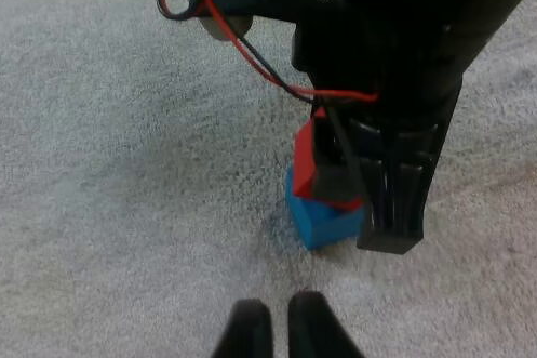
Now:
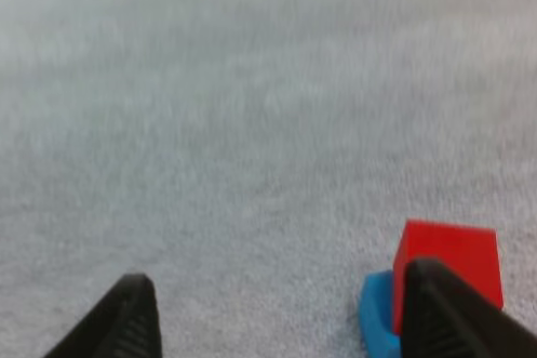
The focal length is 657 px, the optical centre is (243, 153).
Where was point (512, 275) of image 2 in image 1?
hidden
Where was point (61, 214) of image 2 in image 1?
[9, 140]
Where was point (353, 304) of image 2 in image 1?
[281, 190]
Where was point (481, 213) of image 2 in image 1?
hidden
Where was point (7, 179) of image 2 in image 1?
out of view
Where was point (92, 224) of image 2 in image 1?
[41, 146]
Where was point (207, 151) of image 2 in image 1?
[137, 64]
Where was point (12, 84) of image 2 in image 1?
out of view
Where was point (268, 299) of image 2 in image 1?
[208, 195]
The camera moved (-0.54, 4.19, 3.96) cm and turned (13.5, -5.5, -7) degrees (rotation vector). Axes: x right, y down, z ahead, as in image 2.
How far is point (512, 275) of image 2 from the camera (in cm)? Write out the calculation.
Match in image 1: hidden, so can't triangulate
Depth: about 33.8 cm
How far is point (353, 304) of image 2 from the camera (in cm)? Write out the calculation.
Match in image 1: (281, 190)
Lens distortion: small
Corrected for the turn = (281, 190) rotated by (-13.5, 5.5, 7) degrees = (333, 360)
Parallax in y = 360 - 304 = 56 px
Pixels from centre = 360 - 153 = 207 px
Depth = (focal length * move down - pixels from centre * move ahead) / parallax = (657 * 4.19 - 207 * 3.96) / 56 = (2752.83 - 819.72) / 56 = 1933.11 / 56 = 34.5 cm
